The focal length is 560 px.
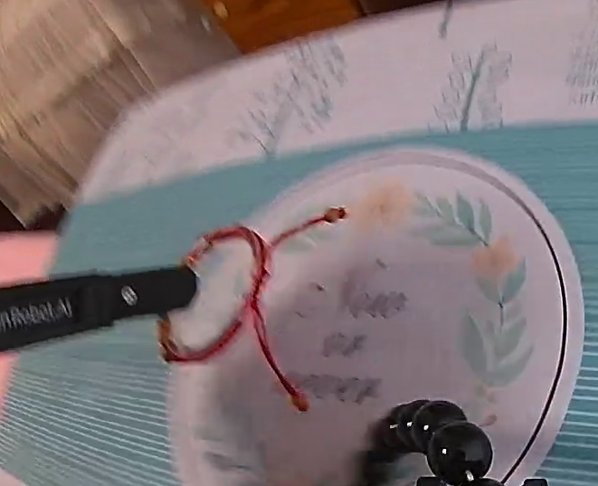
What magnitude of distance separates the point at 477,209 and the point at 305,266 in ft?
0.284

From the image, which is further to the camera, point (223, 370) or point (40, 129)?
point (40, 129)

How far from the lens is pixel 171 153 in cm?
42.1

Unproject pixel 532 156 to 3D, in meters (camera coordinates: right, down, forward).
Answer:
(0.101, -0.042, 0.232)

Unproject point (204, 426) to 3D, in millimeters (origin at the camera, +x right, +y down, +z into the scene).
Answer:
(-48, 83, 253)

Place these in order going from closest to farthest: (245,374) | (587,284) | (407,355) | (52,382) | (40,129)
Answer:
(587,284)
(407,355)
(245,374)
(52,382)
(40,129)

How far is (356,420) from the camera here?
208 millimetres

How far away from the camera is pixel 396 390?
0.205 m

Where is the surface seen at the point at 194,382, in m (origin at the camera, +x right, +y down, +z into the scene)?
(-0.055, 0.067, 0.273)

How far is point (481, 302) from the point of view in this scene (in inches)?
8.06

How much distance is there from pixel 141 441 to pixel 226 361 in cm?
6.8

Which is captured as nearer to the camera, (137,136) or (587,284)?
(587,284)

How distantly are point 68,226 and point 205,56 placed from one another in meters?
0.846

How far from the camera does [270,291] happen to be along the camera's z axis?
27.4 cm

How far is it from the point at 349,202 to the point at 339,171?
0.026 m

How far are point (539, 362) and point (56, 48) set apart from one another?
1.343 metres

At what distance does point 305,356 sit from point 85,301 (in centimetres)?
10.3

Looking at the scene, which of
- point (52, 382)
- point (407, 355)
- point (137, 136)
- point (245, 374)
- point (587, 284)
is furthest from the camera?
point (137, 136)

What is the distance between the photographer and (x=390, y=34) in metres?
0.351

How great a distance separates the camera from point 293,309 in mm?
258

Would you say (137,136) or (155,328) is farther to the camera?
(137,136)

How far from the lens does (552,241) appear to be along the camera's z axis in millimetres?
203

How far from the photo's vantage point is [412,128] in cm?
28.4
